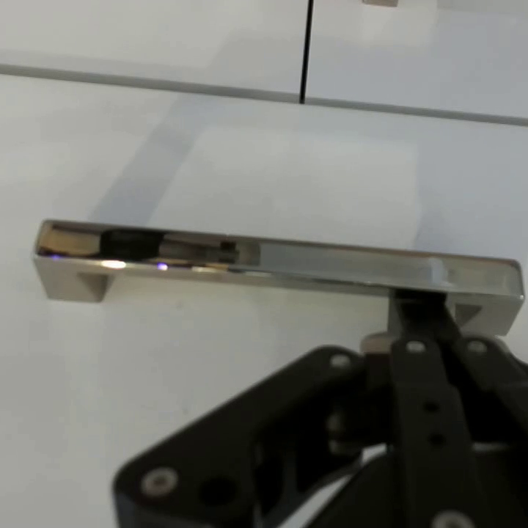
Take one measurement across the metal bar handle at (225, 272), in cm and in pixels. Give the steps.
Actual size ≈ 14.1 cm
Opposite edges: (33, 258), (524, 296)
Size in pixels = sqrt((524 - 33)^2 + (296 - 258)^2) = 492 px
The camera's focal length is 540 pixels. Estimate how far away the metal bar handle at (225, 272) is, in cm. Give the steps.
Depth = focal length * actual size / size in pixels = 540 * 14.1 / 492 = 15.5 cm
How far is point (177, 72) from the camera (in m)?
0.213
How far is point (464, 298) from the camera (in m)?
0.159
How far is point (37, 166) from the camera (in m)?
0.194
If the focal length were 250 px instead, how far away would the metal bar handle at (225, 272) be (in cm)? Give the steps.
Depth = focal length * actual size / size in pixels = 250 * 14.1 / 492 = 7.2 cm
